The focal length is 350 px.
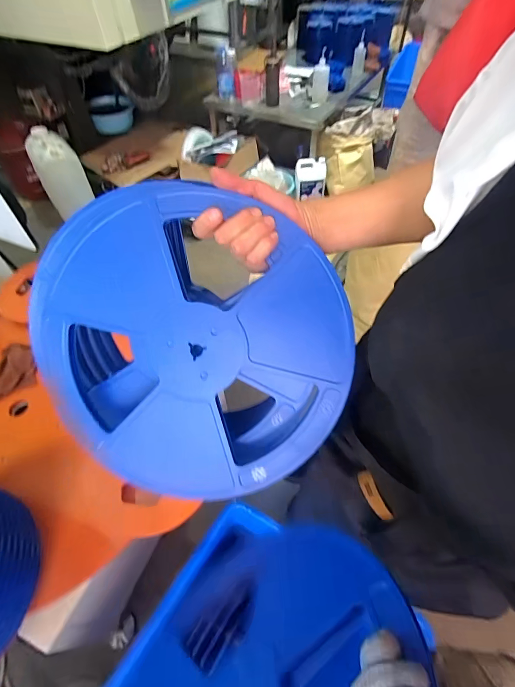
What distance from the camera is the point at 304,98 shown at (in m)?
2.153

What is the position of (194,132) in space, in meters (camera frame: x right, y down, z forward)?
(-0.373, -1.265, 2.123)

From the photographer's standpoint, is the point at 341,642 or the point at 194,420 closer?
the point at 341,642

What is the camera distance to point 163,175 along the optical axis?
226.8 cm

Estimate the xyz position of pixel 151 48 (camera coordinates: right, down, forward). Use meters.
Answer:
(-0.610, -1.712, 2.055)

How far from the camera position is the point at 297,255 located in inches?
13.96

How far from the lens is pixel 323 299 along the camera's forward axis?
0.363m

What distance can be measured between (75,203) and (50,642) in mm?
1928

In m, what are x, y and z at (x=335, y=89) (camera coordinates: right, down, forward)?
(0.481, -1.560, 2.150)

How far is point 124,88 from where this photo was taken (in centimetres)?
221.7

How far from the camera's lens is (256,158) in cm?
216.6

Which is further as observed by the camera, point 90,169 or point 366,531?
point 90,169

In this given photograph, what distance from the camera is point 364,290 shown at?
1273 millimetres

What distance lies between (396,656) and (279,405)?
225 mm

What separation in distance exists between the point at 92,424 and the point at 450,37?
106.4cm

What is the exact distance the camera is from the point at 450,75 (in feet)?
2.700

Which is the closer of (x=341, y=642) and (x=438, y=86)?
(x=341, y=642)

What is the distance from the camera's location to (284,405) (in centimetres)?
39.3

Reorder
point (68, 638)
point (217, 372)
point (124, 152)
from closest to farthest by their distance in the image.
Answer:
1. point (217, 372)
2. point (68, 638)
3. point (124, 152)

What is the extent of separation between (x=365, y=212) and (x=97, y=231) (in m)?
0.278

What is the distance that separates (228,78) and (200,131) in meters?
0.334

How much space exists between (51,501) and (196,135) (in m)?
2.088

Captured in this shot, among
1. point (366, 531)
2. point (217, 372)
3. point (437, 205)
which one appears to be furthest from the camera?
point (366, 531)
